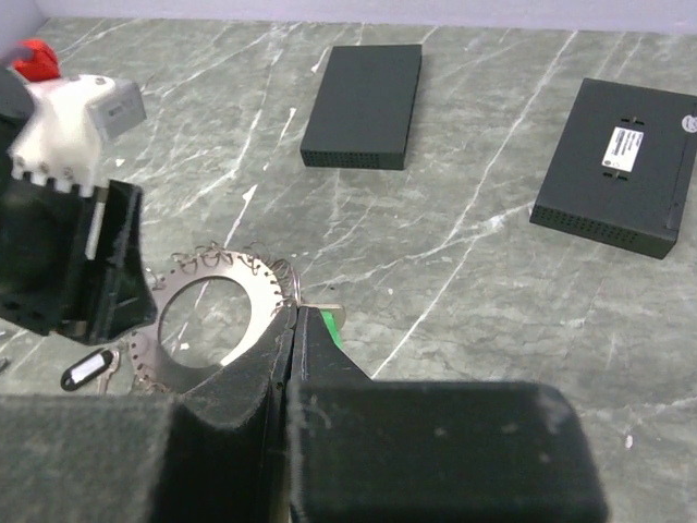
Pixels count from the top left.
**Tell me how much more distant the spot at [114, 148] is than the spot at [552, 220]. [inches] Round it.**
6 inches.

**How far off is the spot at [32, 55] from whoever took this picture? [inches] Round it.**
10 inches.

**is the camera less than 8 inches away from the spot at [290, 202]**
No.

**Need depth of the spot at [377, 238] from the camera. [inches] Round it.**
17 inches.

